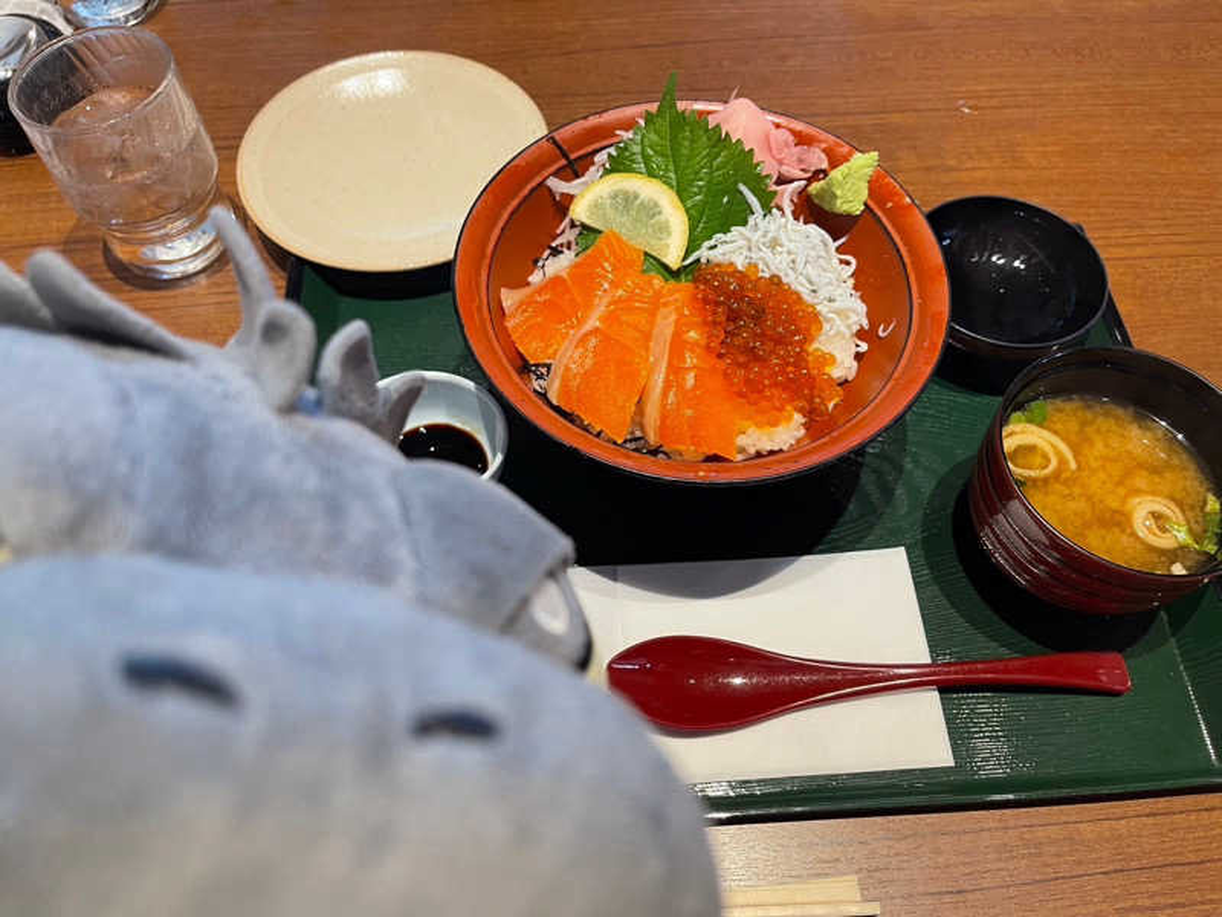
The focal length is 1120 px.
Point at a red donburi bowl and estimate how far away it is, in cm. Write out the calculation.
Position in the image: (880, 286)
Endpoints: (454, 259), (944, 336)
Span in the image = sqrt((944 - 454)^2 + (336 - 259)^2) = 496 px
Physical span ≈ 18.8 cm
Depth = focal length * physical span / span in the image = 1120 * 18.8 / 496 = 42.5 cm
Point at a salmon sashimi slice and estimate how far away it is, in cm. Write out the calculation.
Position in the image: (689, 384)
Endpoints: (671, 283), (701, 457)
Span in the image = sqrt((701 - 671)^2 + (457 - 283)^2) = 177 px
Physical span ≈ 6.5 cm
Depth = focal length * physical span / span in the image = 1120 * 6.5 / 177 = 41.1 cm
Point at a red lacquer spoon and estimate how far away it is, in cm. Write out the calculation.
Position in the image: (808, 682)
Endpoints: (611, 682), (1125, 673)
Span in the image = sqrt((1125 - 611)^2 + (682 - 673)^2) = 514 px
Physical span ≈ 17.5 cm
Depth = focal length * physical span / span in the image = 1120 * 17.5 / 514 = 38.1 cm
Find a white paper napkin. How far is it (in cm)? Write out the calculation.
Position in the image: (792, 627)
Endpoints: (572, 578), (941, 706)
Span in the image = sqrt((941 - 572)^2 + (706 - 578)^2) = 391 px
Physical span ≈ 14.0 cm
Depth = focal length * physical span / span in the image = 1120 * 14.0 / 391 = 40.1 cm
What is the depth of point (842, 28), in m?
0.59
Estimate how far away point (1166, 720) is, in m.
0.39
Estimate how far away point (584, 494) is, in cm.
43.5
